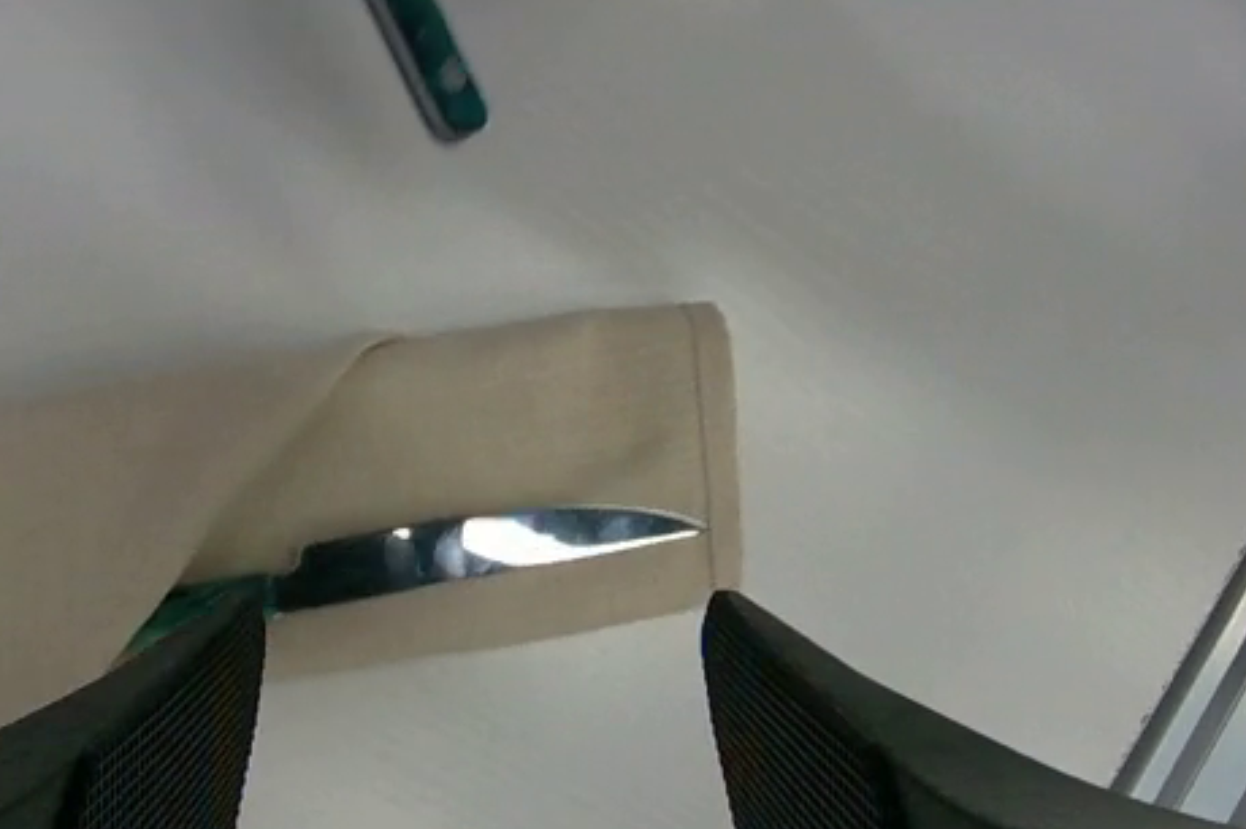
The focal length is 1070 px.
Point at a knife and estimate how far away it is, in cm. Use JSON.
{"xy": [426, 554], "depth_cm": 28.7}
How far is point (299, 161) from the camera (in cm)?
29.0
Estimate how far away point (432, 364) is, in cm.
28.5
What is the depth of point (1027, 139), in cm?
33.1
